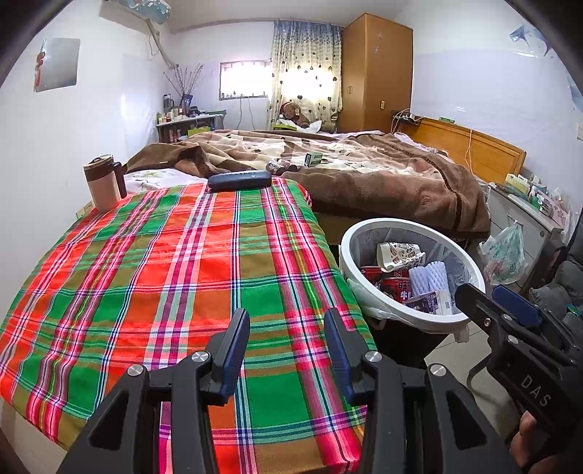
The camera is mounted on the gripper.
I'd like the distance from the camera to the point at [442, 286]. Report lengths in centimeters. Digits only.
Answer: 28.2
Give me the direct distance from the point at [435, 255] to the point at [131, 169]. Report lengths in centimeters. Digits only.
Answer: 113.7
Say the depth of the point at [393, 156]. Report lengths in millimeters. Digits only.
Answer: 1237
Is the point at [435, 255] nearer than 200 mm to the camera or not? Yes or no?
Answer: No.
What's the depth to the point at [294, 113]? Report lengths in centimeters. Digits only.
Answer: 224.3
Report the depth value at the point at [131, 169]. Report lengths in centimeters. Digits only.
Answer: 77.2
